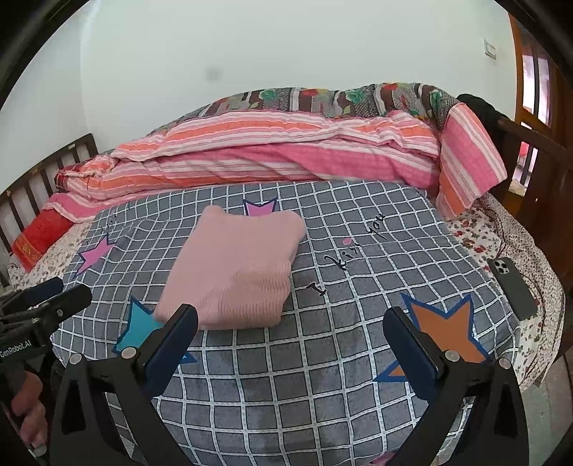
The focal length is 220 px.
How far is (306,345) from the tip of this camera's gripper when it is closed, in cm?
14.9

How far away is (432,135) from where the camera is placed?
466 millimetres

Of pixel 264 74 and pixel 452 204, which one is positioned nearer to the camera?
pixel 452 204

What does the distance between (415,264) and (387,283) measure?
0.075 metres

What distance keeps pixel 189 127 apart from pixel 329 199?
478 mm

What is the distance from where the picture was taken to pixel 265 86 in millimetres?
617

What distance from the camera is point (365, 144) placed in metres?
0.505

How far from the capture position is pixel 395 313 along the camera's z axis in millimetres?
95

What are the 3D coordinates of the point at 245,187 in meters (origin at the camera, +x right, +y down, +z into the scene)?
(-0.115, -0.144, 0.537)

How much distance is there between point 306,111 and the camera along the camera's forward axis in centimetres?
58.1

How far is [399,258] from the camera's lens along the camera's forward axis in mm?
345

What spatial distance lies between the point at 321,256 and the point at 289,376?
0.658 ft

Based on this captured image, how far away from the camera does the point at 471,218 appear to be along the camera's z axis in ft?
1.416

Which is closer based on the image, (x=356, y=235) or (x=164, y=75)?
(x=356, y=235)

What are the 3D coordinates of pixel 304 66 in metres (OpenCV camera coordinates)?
(0.045, -0.595, 0.560)

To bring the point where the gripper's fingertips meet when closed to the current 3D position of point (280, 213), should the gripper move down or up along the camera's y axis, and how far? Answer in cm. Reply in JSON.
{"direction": "up", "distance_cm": 9.5}

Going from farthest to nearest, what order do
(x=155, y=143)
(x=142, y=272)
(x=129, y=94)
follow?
(x=129, y=94)
(x=155, y=143)
(x=142, y=272)

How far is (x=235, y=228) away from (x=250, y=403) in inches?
11.28

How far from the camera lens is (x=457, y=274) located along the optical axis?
0.298 metres

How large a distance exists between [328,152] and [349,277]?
346mm

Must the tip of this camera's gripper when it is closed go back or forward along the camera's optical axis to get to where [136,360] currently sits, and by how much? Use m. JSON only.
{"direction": "back", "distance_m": 0.071}

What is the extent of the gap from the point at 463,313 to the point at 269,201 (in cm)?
45.8

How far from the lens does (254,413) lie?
0.679 feet

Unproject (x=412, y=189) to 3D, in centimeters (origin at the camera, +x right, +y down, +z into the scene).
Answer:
(30.1, -13.5, 47.8)

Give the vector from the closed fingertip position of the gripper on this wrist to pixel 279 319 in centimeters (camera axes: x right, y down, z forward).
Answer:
(-1.3, 4.6, 10.5)

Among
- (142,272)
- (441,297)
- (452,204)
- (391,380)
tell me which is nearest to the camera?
(391,380)

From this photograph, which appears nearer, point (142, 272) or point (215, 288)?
point (215, 288)
